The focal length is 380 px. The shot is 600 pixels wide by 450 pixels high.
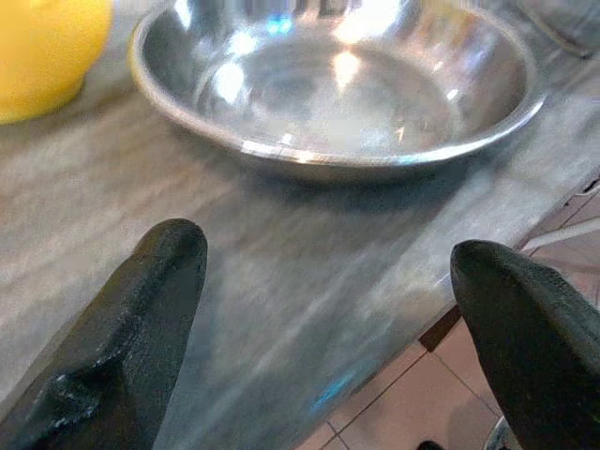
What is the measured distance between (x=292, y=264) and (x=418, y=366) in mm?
789

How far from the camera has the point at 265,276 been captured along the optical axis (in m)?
0.116

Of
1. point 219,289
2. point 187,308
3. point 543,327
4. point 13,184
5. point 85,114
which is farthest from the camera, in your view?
point 85,114

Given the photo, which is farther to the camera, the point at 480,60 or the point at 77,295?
the point at 480,60

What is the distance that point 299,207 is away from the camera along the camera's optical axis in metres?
0.135

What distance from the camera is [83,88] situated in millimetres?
174

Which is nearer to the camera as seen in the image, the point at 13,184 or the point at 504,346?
the point at 504,346

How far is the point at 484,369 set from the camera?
0.279 feet

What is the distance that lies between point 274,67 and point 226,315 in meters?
0.133

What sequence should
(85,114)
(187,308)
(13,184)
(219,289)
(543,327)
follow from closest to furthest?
1. (543,327)
2. (187,308)
3. (219,289)
4. (13,184)
5. (85,114)

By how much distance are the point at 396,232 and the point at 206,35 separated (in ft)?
0.430

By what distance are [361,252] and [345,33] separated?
0.458 feet

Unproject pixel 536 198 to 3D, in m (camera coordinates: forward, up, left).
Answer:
(0.145, 0.011, -0.089)

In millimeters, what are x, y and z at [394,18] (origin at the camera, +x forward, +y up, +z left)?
(202, 112, -48)

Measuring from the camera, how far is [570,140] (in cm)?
17.1

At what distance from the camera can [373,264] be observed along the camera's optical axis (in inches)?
4.79

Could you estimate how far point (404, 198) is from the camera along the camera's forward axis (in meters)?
0.141

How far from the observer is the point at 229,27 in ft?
0.619

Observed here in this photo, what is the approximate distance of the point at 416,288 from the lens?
0.384ft

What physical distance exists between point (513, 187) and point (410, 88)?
7.0 cm

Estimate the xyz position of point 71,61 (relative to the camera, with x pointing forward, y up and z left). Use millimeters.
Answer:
(147, 65, 91)

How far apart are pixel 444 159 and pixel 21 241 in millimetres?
132

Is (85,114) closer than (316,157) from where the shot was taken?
No
